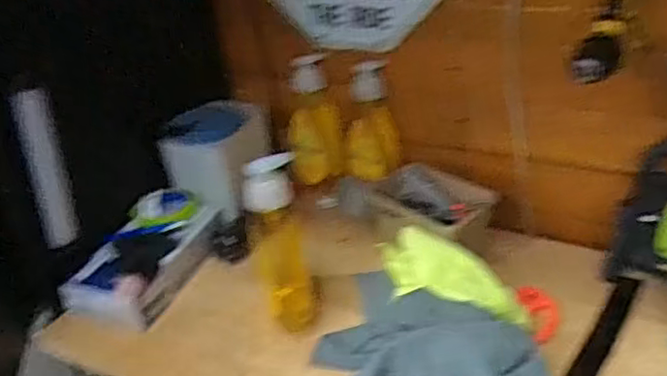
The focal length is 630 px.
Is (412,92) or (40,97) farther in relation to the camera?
(412,92)

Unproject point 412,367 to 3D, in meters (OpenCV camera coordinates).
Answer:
(0.085, 0.193, 0.678)

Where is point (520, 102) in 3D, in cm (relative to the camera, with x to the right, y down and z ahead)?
(25.6, -11.8, 86.7)

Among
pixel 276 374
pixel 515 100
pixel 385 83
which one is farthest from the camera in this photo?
pixel 385 83

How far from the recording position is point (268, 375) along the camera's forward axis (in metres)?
0.733

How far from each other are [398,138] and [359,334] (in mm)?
343

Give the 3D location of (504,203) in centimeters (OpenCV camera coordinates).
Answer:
(26.1, 2.4, 96.4)

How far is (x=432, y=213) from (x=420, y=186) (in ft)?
0.143

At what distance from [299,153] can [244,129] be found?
0.113 metres

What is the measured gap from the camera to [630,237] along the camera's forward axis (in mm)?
805

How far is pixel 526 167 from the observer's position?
3.044 feet

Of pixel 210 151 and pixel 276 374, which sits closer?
pixel 276 374

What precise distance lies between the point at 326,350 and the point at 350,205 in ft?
1.013

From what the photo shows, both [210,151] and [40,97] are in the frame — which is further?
[210,151]

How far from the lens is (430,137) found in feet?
3.188

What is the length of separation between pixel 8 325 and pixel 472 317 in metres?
0.550

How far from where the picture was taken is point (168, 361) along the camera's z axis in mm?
766

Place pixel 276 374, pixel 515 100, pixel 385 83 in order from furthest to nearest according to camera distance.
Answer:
pixel 385 83 → pixel 515 100 → pixel 276 374

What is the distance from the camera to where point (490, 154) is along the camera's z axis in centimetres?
93.6

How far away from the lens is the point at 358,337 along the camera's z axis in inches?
30.72

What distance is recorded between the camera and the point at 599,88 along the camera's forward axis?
803 mm

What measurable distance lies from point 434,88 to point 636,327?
1.372 ft

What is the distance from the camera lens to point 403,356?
684mm
